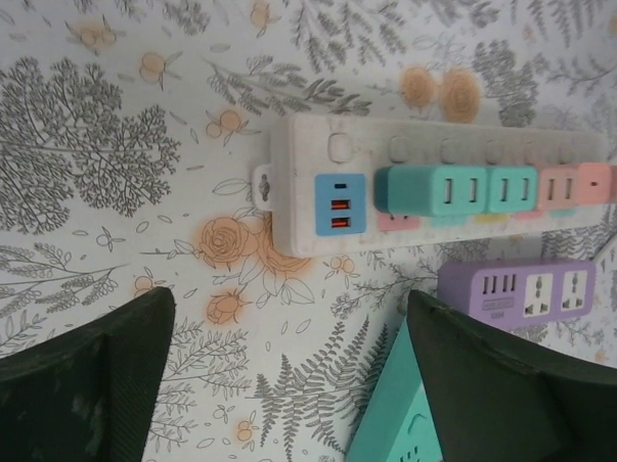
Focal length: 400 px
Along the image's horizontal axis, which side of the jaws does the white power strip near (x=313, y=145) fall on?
right
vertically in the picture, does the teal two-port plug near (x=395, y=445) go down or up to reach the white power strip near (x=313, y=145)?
up
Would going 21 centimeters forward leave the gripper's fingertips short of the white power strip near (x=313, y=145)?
no
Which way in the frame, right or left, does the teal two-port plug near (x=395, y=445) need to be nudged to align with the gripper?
left
